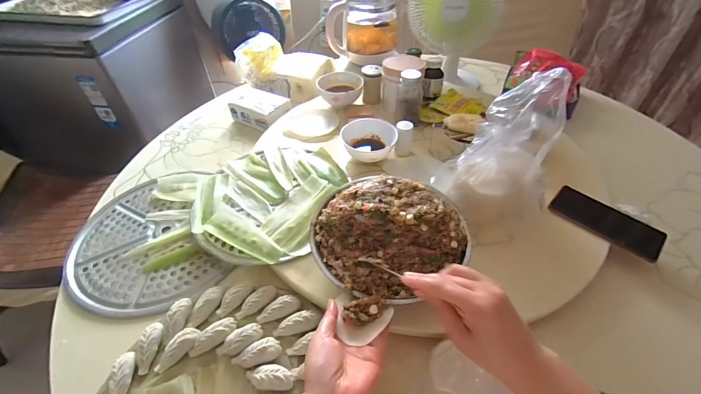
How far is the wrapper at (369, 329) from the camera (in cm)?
39.5
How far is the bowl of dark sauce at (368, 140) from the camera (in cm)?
66.4
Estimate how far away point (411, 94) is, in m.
0.691
